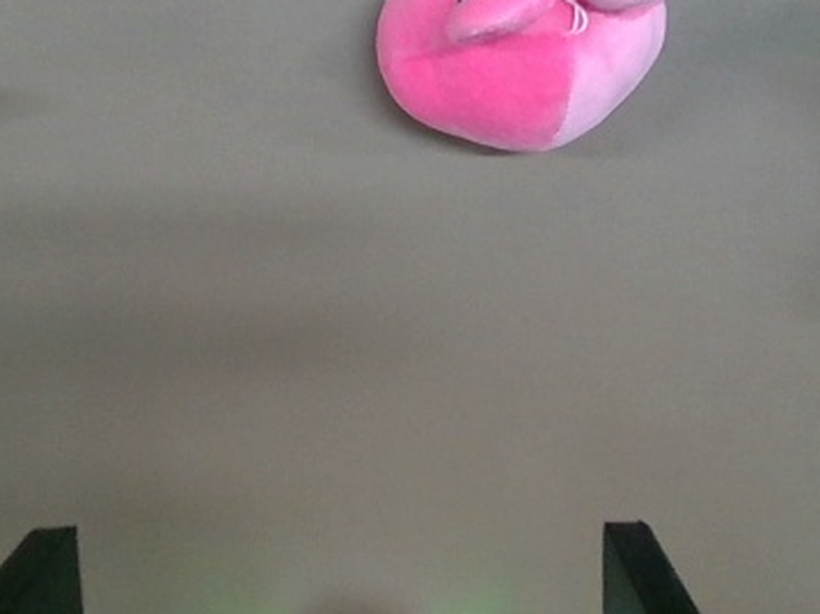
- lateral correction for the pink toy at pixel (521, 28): right
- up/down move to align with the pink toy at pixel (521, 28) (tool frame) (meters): up 0.125
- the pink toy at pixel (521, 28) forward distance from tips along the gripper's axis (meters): 0.354
